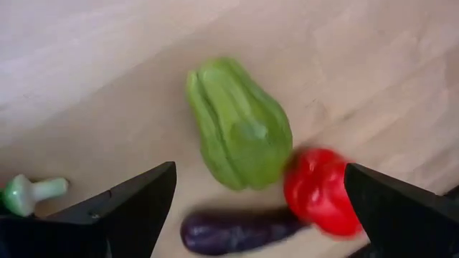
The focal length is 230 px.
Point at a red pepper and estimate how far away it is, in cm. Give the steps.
Location: (320, 190)
Edge pixels: (309, 149), (327, 233)
Apparent span = √((327 − 309)² + (233 − 149)²) = 86 px
Real span ≈ 7.4 cm
Depth = focal length × real span ÷ apparent span = 230 × 7.4 ÷ 86 = 19.8 cm
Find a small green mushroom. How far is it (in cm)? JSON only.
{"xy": [29, 193], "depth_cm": 16.7}
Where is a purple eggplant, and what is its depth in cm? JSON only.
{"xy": [237, 229], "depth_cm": 21.7}
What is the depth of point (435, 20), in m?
0.220
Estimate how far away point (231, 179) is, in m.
0.161
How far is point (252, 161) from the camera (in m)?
0.157
